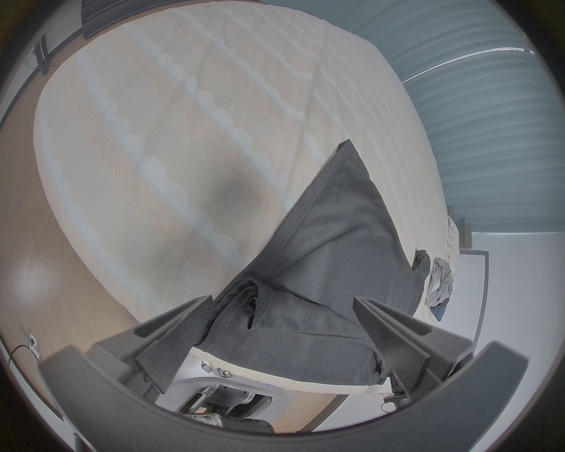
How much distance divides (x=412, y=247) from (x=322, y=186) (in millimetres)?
377

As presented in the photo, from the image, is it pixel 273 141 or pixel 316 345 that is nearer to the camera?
pixel 273 141

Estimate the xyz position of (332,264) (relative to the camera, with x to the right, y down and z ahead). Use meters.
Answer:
(0.061, 0.046, 0.175)

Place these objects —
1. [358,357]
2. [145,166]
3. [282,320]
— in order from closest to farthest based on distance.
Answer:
[145,166], [282,320], [358,357]

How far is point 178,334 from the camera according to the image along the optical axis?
2.14 inches

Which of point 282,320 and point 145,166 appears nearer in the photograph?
point 145,166

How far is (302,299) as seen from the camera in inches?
6.24

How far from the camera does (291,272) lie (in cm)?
14.9

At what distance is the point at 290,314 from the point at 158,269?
130 mm

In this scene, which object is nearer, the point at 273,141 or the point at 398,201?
the point at 273,141

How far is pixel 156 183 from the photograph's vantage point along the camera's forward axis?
9.7cm

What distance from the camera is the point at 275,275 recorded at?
5.53 inches

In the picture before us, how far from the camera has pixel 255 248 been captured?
0.137 metres

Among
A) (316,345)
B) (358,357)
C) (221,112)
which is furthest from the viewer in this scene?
(358,357)

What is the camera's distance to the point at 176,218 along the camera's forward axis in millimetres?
105

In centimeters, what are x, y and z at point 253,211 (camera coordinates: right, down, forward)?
(-2.5, -1.3, 13.6)

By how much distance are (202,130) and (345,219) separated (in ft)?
0.597

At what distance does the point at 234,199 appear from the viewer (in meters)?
0.127

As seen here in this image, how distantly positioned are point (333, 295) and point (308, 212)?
110mm

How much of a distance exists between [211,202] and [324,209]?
116 mm

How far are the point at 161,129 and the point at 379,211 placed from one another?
0.979 feet

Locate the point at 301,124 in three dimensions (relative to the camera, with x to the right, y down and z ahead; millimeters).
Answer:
(24, -121, 160)

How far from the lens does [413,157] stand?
38.8cm
